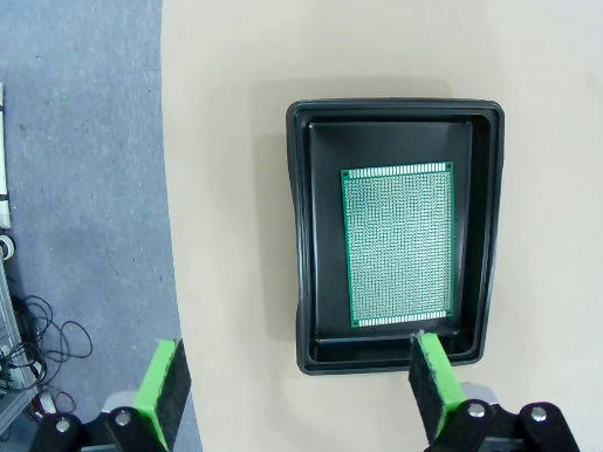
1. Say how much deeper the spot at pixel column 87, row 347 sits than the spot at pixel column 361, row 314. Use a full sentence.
The depth gap between the spot at pixel column 361, row 314 and the farther spot at pixel column 87, row 347 is 1.001 meters.
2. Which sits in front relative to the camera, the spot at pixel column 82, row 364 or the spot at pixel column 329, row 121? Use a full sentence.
Comparing how far the spot at pixel column 82, row 364 and the spot at pixel column 329, row 121 are from the camera, the nearer is the spot at pixel column 329, row 121.
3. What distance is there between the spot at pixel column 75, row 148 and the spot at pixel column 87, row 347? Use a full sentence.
As the crow flies, the spot at pixel column 75, row 148 to the spot at pixel column 87, row 347 is 0.690 meters.
